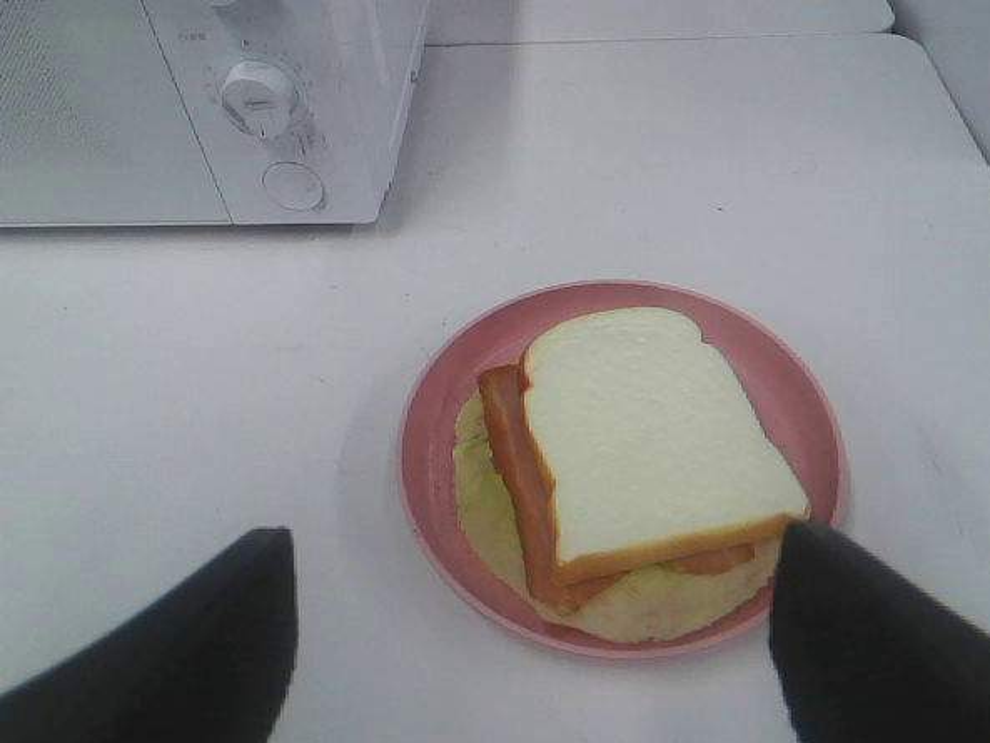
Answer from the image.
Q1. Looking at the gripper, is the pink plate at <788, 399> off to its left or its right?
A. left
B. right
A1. B. right

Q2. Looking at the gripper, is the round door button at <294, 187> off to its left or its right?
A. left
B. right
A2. A. left

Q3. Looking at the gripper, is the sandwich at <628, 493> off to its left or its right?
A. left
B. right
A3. B. right

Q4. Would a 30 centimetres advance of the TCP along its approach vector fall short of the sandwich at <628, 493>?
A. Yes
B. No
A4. B. No

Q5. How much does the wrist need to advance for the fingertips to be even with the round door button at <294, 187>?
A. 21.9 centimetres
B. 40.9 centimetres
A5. B. 40.9 centimetres

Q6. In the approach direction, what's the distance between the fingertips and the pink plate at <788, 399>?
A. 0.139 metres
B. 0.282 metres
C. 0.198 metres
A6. B. 0.282 metres

